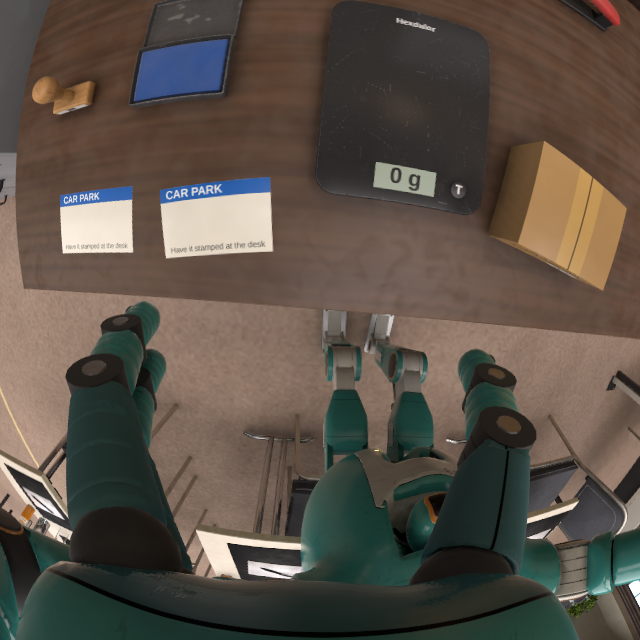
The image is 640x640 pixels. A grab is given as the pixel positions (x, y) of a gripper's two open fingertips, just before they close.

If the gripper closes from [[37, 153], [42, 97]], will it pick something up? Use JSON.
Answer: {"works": false, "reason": "slips"}

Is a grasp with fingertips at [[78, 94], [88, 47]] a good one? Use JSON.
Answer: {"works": false, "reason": "misses"}

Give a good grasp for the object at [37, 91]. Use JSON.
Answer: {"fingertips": [[50, 114], [58, 72]]}

